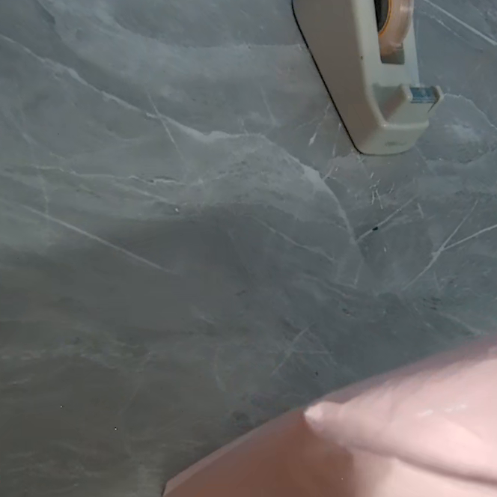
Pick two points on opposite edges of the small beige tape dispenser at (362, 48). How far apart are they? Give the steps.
Real size ≈ 6.3 cm
Edge pixels: (317, 68), (412, 27)
Apparent size = √((412 - 317)² + (68 - 27)²) = 103 px
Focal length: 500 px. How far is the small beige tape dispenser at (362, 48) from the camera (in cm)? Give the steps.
Distance = focal length · real size / apparent size = 500 · 6.3 / 103 = 30.6 cm
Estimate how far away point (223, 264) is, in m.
0.246
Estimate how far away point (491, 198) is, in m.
0.385
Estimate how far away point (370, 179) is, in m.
0.322
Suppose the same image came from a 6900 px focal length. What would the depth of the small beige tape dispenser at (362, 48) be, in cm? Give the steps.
Distance = focal length · real size / apparent size = 6900 · 6.3 / 103 = 422.0 cm
